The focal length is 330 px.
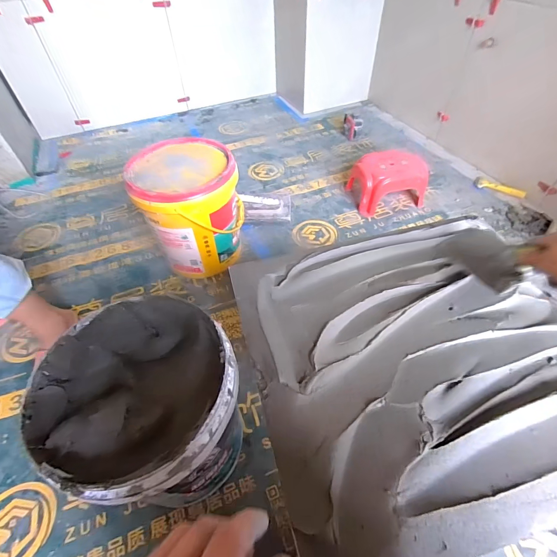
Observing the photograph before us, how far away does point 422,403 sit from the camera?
1.513ft

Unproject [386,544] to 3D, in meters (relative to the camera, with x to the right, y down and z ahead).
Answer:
(0.120, 0.296, 0.363)

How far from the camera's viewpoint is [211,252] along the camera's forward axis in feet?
3.42

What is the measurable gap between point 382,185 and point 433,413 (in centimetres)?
96.8

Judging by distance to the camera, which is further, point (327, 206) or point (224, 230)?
point (327, 206)

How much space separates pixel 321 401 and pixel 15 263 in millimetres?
799

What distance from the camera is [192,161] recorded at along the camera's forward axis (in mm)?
952

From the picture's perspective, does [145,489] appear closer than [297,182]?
Yes

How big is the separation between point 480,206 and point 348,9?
1.17 metres

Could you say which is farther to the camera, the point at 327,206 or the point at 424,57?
the point at 424,57

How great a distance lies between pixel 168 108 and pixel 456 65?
155.5 centimetres

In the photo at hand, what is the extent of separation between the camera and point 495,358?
0.50 meters

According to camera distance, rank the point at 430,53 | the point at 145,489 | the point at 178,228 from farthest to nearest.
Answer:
1. the point at 430,53
2. the point at 178,228
3. the point at 145,489

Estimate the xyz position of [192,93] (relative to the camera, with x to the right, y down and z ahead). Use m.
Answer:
(-0.517, -1.109, 1.951)

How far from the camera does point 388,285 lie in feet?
1.99

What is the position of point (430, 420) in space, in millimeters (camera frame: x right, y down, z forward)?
(207, 193, 443)

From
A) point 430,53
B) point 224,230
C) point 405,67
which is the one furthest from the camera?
point 405,67

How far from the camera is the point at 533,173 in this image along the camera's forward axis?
1.30 meters

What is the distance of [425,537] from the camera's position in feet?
1.20

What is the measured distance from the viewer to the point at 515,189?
136.1cm

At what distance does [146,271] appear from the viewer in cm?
117.3

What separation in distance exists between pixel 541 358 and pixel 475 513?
0.27 meters

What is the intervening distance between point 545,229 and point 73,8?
7.445 feet
